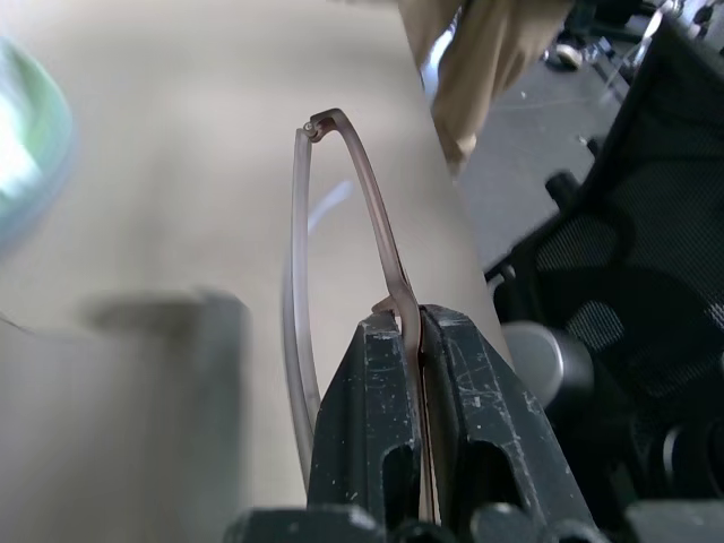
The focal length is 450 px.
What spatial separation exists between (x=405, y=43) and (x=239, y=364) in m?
0.286

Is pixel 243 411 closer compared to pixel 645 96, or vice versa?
pixel 243 411

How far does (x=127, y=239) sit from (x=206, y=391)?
79 millimetres

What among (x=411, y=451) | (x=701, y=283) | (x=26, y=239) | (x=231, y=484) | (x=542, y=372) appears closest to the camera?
(x=411, y=451)

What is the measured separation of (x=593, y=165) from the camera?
523 mm

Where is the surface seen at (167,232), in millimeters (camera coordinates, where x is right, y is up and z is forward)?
(-87, 18, 199)

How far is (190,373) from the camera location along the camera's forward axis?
168 mm

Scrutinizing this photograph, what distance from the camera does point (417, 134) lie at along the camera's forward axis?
0.280 metres

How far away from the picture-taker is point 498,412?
0.064 metres

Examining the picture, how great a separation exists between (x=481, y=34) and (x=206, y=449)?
3.191ft

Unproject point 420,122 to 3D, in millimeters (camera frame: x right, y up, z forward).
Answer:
(38, 97, 287)

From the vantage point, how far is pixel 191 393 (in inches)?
6.44

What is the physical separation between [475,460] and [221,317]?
14.1cm

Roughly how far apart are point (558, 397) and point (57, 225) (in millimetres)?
318

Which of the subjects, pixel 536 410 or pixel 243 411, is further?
pixel 243 411

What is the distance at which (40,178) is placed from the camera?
0.651 feet

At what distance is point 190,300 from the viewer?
0.183 meters

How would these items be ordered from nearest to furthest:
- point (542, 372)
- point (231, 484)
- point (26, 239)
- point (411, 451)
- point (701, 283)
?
point (411, 451) → point (231, 484) → point (26, 239) → point (542, 372) → point (701, 283)

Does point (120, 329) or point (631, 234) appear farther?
point (631, 234)

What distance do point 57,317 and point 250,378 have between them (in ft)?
0.254

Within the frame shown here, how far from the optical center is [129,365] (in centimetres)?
16.4

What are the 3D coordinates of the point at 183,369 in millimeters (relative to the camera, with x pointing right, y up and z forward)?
(-67, -36, 168)

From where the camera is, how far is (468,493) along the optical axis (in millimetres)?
64
